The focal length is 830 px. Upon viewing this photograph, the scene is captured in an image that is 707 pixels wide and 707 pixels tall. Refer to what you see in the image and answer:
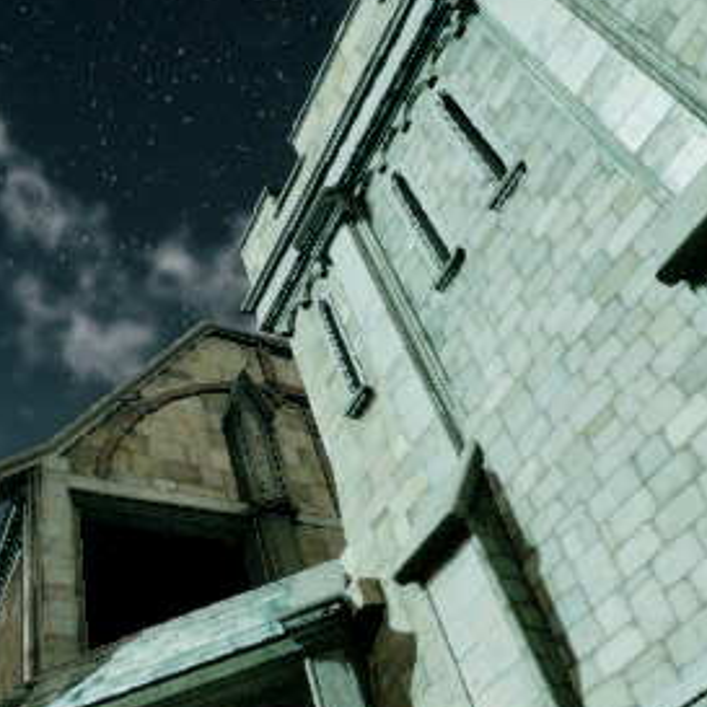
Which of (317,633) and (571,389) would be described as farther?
(317,633)

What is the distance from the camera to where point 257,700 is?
8768 mm

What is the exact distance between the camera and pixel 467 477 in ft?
25.0

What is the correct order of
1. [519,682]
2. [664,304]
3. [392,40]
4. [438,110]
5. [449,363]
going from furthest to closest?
1. [392,40]
2. [438,110]
3. [449,363]
4. [664,304]
5. [519,682]

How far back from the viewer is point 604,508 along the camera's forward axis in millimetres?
6579

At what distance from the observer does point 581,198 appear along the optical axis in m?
8.11

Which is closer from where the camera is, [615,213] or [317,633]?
[615,213]

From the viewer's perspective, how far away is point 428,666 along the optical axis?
780cm

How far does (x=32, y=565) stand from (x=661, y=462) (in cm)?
972

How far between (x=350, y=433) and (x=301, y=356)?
6.83 ft

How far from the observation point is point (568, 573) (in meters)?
6.67

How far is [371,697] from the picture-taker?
815 centimetres

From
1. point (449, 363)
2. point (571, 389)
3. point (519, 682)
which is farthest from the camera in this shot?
point (449, 363)

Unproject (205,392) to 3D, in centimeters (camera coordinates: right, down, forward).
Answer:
(-330, 94, 1805)

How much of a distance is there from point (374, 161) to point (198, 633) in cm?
663

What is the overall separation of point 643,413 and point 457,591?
83.0 inches

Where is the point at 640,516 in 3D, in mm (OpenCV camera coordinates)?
(2086, 1250, 6256)

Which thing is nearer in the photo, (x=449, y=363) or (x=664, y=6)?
(x=664, y=6)

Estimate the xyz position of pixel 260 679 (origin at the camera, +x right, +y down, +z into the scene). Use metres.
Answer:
(-1.04, 3.65, 8.69)

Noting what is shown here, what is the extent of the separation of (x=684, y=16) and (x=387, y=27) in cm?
470

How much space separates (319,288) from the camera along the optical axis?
12.3m

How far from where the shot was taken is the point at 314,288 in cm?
1247

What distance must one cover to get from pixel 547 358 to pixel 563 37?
10.1 feet
